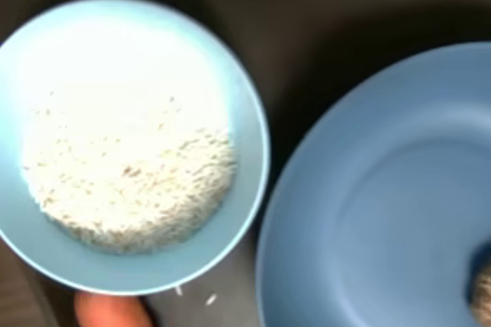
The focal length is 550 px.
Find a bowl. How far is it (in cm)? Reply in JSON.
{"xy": [488, 148], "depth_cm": 28.0}
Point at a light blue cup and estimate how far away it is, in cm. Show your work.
Pixel: (108, 36)
Opposite edges: (50, 10), (185, 280)
Span in pixels = sqrt((185 - 50)**2 + (280 - 10)**2) = 302 px
Actual span ~ 11.9 cm
Depth = focal length * actual span / span in pixels = 550 * 11.9 / 302 = 21.7 cm
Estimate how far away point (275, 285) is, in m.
0.243
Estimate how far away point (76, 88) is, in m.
0.243
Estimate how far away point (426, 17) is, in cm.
26.7
